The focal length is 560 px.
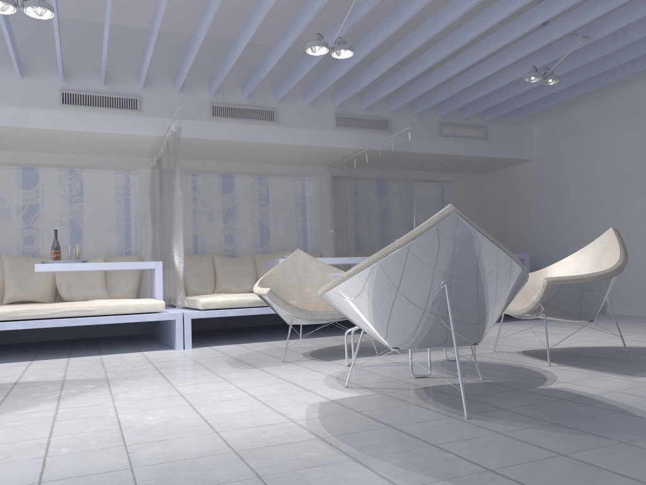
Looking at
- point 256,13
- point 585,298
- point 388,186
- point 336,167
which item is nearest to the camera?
point 585,298

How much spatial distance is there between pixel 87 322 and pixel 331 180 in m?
3.80

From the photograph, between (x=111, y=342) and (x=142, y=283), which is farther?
(x=142, y=283)

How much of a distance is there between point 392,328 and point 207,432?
80cm

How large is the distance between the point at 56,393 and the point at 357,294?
165cm

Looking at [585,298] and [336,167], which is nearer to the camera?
[585,298]

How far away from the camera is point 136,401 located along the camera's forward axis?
2482 millimetres

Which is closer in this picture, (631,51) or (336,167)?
(631,51)

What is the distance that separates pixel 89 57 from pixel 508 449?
5218 mm

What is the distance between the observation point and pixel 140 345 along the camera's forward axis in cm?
495

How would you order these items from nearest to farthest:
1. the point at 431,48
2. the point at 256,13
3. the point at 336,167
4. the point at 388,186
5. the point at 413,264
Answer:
the point at 413,264 → the point at 256,13 → the point at 431,48 → the point at 388,186 → the point at 336,167

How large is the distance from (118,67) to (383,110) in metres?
2.93

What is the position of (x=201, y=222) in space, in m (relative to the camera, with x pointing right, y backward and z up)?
(-1.48, -6.83, 0.24)

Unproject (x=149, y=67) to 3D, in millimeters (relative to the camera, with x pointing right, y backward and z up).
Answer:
(-1717, -5548, 1736)

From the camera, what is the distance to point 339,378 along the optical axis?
2.85m

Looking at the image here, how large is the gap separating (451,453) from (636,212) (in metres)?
5.50

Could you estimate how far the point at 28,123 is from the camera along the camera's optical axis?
200 inches

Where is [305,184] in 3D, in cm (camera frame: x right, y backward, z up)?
(-23, -741, 77)

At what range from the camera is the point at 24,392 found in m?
2.82

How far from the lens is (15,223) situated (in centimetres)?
604

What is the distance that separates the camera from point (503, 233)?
315 inches

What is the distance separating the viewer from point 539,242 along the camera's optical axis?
24.2 feet

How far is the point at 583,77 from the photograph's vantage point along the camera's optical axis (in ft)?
18.8
